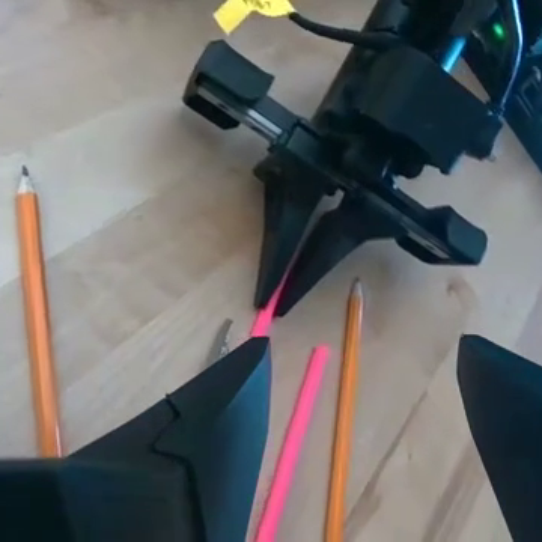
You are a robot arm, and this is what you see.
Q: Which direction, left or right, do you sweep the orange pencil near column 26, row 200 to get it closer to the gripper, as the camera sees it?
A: right
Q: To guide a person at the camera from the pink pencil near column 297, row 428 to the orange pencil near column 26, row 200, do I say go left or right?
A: left
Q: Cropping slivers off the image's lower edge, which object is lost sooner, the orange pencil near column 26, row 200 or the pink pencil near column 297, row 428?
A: the pink pencil
